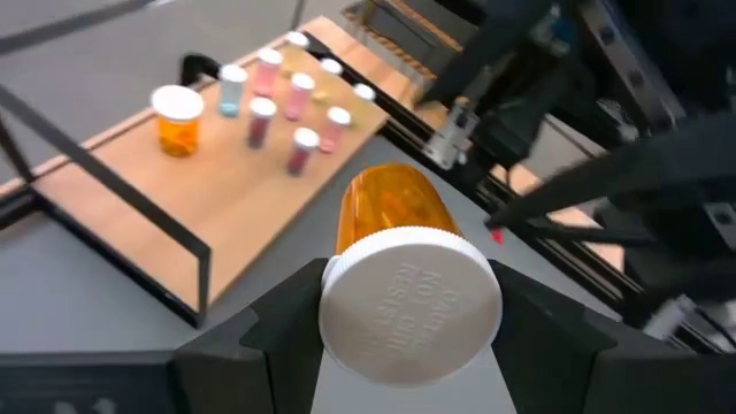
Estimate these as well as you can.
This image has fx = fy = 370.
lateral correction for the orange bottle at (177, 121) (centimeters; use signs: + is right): -20.0
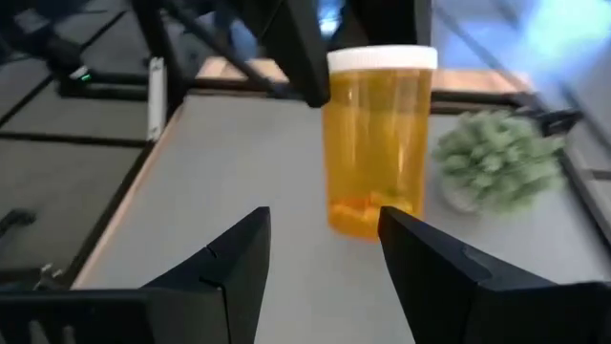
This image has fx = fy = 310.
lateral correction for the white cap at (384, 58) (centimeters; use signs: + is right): 1.7
